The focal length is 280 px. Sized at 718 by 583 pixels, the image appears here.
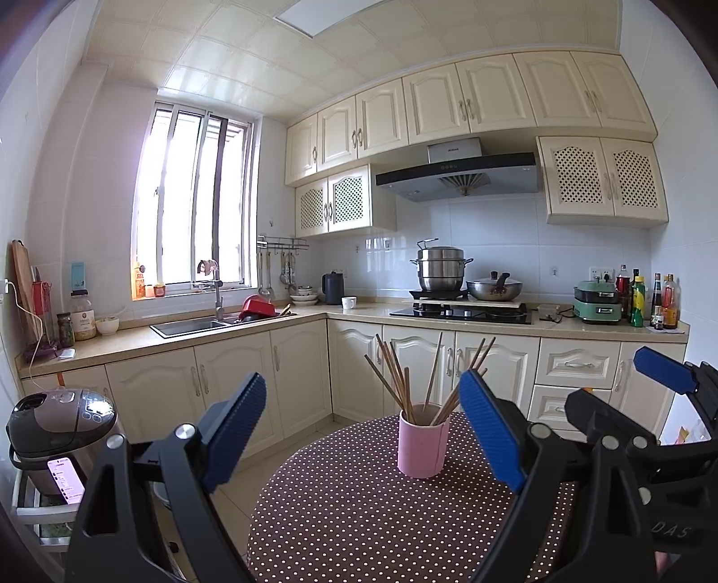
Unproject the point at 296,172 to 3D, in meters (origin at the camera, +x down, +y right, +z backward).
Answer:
(-1.011, -0.509, -1.972)

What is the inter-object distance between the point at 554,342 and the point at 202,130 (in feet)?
8.135

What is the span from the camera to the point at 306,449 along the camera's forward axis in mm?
475

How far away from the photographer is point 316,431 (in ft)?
5.337

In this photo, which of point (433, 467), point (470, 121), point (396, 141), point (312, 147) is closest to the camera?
point (433, 467)

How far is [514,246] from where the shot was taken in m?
1.502

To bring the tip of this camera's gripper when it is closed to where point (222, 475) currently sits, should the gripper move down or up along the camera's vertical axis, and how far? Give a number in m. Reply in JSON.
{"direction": "down", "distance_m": 0.024}

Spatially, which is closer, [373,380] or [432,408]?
[432,408]

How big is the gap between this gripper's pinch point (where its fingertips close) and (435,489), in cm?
35.9

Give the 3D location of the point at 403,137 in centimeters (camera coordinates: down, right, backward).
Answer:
(-96.1, 24.8, -141.1)

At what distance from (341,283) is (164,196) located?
1433 millimetres

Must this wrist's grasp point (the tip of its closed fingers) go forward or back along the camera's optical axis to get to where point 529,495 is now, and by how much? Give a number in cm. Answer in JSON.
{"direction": "back", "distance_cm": 8.2}

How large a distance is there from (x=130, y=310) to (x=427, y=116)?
2024mm

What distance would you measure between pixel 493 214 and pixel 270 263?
1615 mm

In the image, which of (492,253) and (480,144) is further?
(492,253)

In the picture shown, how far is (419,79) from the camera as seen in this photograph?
4.166 ft

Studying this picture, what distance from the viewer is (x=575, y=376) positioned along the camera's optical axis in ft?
2.961

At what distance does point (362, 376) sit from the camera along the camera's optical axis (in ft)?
5.222

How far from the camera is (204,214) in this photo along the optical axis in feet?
5.343

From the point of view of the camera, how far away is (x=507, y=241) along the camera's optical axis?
5.004 ft

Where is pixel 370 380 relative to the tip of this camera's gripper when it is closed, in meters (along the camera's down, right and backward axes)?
(0.428, 0.057, -1.431)

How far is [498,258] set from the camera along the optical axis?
1.572m

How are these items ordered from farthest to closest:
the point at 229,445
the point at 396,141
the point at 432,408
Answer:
the point at 396,141, the point at 432,408, the point at 229,445

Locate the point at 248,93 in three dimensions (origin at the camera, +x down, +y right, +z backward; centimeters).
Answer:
(-148.4, -80.3, -144.3)

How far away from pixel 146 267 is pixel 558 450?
6.168 ft

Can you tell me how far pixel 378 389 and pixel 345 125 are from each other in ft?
5.735

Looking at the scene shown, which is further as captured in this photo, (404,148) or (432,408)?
(404,148)
